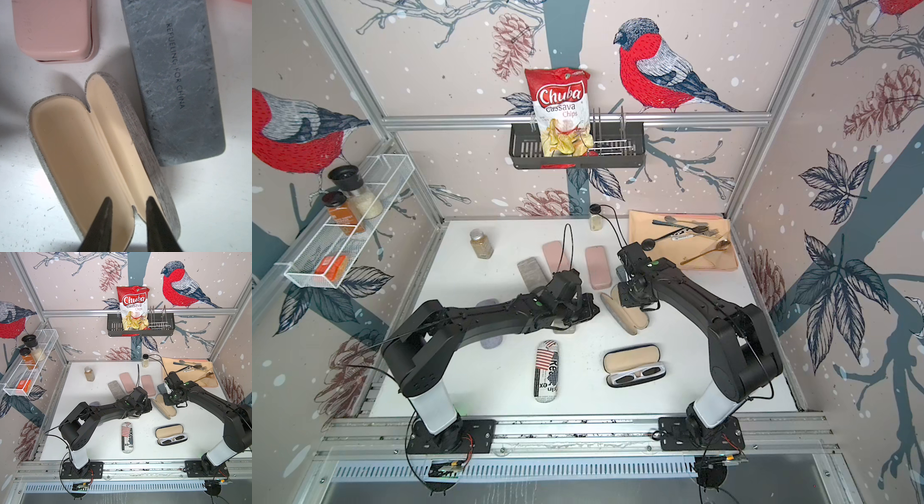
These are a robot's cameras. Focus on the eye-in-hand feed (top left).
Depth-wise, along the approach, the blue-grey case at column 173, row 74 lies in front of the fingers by 69 mm.
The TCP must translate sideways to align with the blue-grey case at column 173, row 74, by 39 mm to the right.
